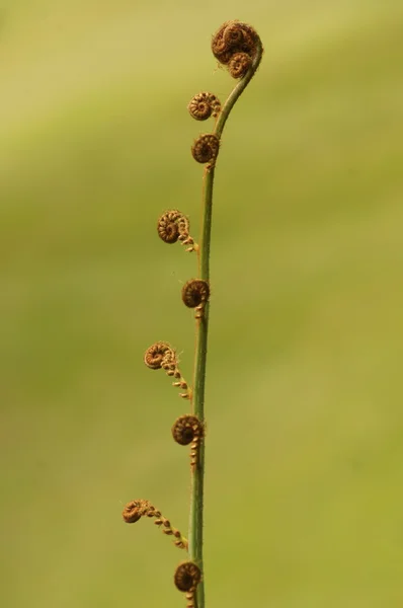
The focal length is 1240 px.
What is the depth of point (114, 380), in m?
0.589
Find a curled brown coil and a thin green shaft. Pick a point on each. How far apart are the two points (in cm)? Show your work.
Curled brown coil: at (160, 520), depth ≈ 44.2 cm
Thin green shaft: at (205, 328), depth ≈ 44.8 cm
Difference in the image plane ≈ 7.0 cm
Depth difference = 44.8 - 44.2 = 0.6 cm
Distance = √(difference in the image plane² + depth difference²) = √(7.0² + 0.6²) = 7.0 cm
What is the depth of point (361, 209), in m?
0.588
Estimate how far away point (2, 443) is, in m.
0.586
